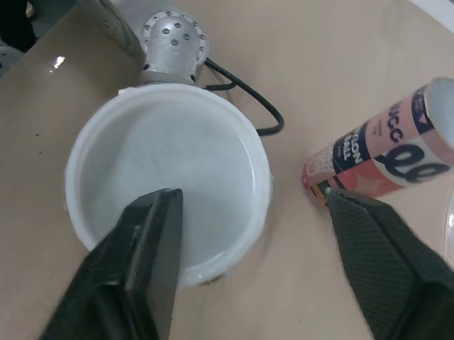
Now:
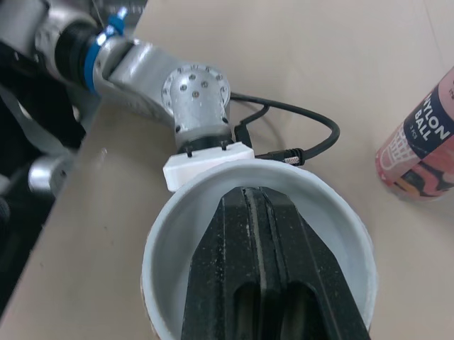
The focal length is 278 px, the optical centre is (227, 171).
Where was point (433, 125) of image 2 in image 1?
[354, 150]
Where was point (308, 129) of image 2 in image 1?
[261, 118]
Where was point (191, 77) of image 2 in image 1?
[176, 25]
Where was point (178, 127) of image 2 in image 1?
[147, 65]
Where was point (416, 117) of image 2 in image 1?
[345, 139]
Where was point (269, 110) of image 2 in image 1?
[234, 88]
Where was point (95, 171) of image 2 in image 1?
[44, 76]
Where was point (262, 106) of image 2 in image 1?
[229, 82]
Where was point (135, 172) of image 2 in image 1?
[86, 93]
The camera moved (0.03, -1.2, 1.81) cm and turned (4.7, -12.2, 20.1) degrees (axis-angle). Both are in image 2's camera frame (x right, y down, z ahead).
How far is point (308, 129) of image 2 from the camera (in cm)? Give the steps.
Match in image 1: (261, 118)
Lens distortion: small
With the camera's turn undone = (261, 118) rotated by (-4.7, 12.2, -20.1) degrees = (304, 120)
Disparity in y = 120 - 129 = -9 px, too small to triangulate
Estimated depth ≈ 27.3 cm
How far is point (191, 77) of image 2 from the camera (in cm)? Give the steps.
Match in image 1: (176, 25)
Lens distortion: small
With the camera's turn undone = (176, 25) rotated by (-4.7, 12.2, -20.1) degrees = (195, 71)
Disparity in y = 71 - 77 = -6 px, too small to triangulate
Estimated depth ≈ 21.4 cm
